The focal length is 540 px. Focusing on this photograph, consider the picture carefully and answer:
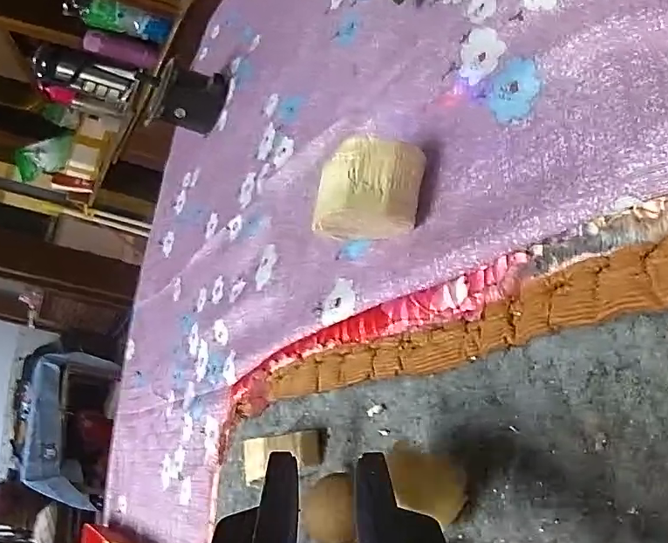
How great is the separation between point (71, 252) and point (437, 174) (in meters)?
4.002

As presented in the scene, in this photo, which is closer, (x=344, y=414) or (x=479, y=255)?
(x=479, y=255)

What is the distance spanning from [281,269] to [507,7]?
6.75 inches

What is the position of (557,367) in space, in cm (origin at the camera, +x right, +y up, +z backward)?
(5.4, -2.2, -12.0)

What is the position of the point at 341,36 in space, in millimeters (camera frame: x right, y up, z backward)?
(5, 141, -301)

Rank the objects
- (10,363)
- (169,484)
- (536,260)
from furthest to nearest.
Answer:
(10,363) > (169,484) > (536,260)

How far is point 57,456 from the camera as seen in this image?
3194mm

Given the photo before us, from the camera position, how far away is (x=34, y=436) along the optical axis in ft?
10.366

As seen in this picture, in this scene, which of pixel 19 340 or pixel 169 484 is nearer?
pixel 169 484

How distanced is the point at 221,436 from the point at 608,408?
0.213 m

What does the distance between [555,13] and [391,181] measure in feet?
0.274

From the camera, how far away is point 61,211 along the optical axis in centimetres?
210.5

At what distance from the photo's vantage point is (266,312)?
11.11 inches

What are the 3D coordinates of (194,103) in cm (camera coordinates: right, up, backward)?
(-12.9, 16.1, -47.9)

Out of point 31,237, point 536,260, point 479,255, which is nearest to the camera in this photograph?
point 536,260

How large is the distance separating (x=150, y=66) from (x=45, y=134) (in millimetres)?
847

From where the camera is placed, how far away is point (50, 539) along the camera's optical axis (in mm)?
3119

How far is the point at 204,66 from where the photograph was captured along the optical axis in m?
0.608

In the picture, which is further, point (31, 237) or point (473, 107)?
point (31, 237)

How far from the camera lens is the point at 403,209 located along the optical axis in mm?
187

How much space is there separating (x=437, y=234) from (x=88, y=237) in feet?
13.664

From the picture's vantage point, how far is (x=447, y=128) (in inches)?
7.50

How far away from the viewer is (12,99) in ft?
6.296
